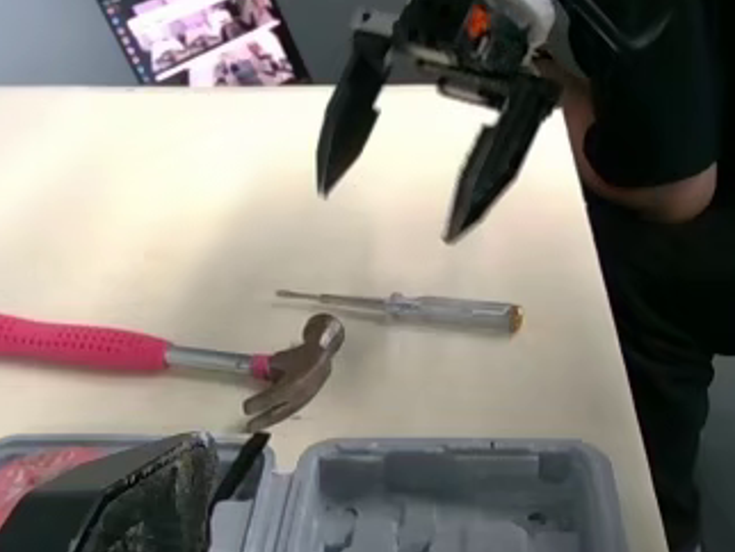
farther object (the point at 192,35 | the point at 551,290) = point at 192,35
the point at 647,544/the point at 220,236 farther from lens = point at 220,236
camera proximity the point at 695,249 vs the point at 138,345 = point at 138,345
